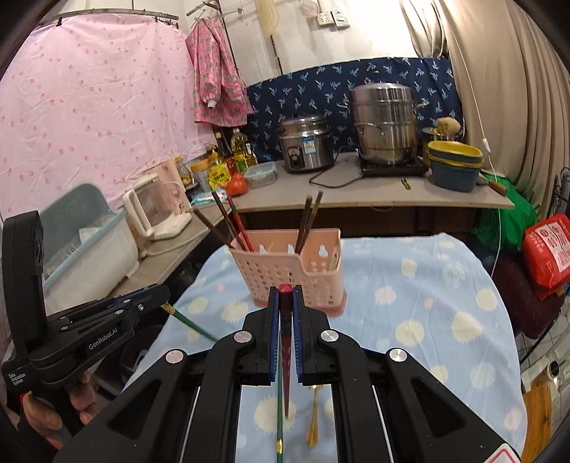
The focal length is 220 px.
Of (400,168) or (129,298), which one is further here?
(400,168)

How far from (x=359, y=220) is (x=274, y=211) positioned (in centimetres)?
35.5

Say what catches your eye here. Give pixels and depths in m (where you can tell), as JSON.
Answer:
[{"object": "gold spoon", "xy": [314, 417], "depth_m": 0.232}, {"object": "green chopstick", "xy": [188, 322]}, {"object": "red chopstick", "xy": [285, 342]}, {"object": "pink slotted utensil holder", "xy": [285, 270], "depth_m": 0.347}]

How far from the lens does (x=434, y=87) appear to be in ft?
2.341

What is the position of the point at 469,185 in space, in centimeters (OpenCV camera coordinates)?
(63.8, -18.9, 55.5)

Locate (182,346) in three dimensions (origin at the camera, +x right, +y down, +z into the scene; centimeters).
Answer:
(-21.3, 22.0, 37.9)

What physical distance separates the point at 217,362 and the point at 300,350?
3.1cm

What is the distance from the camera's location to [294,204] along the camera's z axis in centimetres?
75.2

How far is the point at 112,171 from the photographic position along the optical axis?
2.127ft

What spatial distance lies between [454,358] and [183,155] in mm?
1323

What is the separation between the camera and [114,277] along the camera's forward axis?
0.474 metres

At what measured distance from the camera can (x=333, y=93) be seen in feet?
3.147

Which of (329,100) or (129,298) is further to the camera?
(329,100)

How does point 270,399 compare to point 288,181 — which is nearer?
point 270,399

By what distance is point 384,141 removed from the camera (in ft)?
2.345

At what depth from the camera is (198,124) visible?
3.524 ft

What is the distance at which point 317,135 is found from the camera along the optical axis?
2.928ft

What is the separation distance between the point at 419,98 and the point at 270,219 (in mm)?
992
